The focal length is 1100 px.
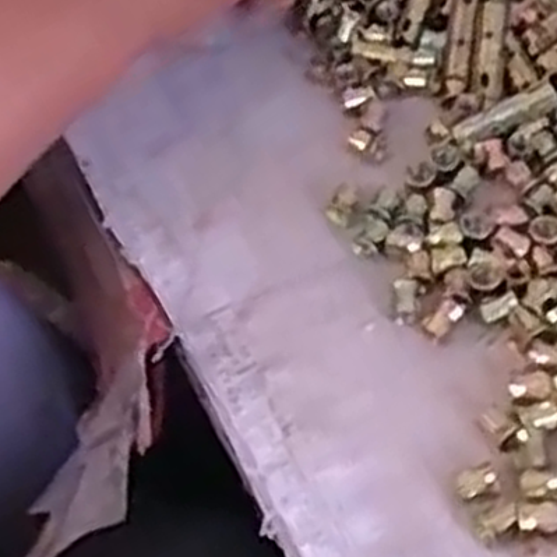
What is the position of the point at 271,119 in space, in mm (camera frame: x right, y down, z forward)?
(-3, -63, 435)

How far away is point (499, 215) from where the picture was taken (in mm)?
387

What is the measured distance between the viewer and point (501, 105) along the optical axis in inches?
16.06

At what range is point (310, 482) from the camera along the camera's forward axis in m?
0.342

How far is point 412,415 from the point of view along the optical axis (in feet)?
1.156

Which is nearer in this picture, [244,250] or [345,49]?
[244,250]

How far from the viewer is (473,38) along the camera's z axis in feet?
1.403

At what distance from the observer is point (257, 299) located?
381 millimetres

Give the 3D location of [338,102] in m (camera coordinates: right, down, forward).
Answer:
(0.024, -0.069, 0.429)

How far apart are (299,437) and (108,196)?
12.5 centimetres

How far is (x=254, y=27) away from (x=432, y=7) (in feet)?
0.252

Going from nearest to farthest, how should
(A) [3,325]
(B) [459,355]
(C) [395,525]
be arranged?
(C) [395,525] < (B) [459,355] < (A) [3,325]

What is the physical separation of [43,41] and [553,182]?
0.621ft

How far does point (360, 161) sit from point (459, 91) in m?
0.051

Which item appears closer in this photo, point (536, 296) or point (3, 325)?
point (536, 296)

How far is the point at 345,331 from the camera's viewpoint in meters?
0.370

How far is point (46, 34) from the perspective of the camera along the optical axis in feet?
1.278

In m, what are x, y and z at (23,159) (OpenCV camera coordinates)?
(-0.089, -0.042, 0.388)

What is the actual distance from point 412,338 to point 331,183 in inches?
2.83

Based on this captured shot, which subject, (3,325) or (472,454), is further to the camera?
(3,325)

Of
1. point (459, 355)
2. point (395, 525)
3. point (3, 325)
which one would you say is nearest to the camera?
point (395, 525)

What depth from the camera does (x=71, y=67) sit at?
15.36 inches

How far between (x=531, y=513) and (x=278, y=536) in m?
0.075
